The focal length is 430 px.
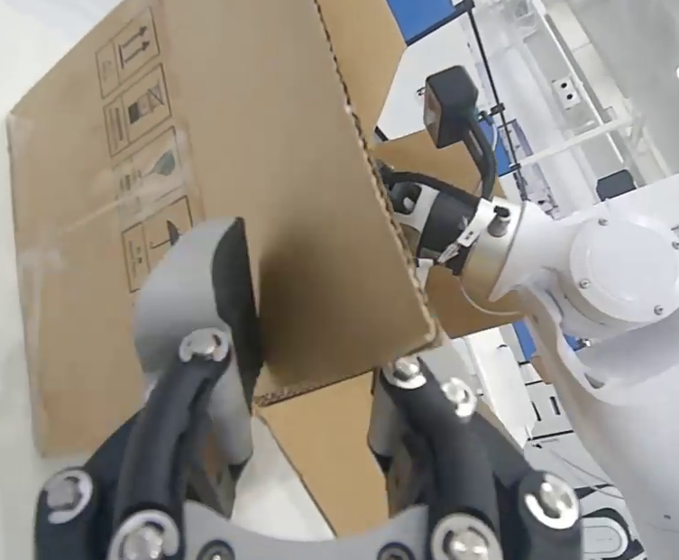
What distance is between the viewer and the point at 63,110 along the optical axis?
0.788 ft

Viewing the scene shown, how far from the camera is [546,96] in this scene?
5.597m

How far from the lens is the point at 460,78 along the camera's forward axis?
334mm

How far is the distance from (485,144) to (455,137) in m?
0.029

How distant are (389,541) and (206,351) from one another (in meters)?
0.048

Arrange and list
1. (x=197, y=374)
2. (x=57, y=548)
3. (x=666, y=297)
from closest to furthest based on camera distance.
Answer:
1. (x=57, y=548)
2. (x=197, y=374)
3. (x=666, y=297)

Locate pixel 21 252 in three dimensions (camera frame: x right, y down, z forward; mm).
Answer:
(-203, -17, 254)

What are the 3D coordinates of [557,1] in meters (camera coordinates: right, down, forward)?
(2.880, -3.679, 5.583)

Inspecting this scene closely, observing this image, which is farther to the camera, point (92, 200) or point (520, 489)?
point (92, 200)

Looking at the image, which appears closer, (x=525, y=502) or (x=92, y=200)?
(x=525, y=502)

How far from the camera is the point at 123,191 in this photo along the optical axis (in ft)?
0.686

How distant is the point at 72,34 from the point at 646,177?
6.312 meters

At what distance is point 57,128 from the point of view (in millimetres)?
242

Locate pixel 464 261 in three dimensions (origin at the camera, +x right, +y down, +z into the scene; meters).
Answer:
(0.092, -0.014, 0.325)

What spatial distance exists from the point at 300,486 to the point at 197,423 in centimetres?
40.6

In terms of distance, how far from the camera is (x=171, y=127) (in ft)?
0.643

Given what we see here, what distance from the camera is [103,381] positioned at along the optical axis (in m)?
0.204

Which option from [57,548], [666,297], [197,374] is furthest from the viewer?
[666,297]

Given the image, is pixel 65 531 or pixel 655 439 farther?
pixel 655 439

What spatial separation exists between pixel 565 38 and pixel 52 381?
275.61 inches

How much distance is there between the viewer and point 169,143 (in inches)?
7.73

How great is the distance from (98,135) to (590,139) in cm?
665.0

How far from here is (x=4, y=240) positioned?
0.254 metres
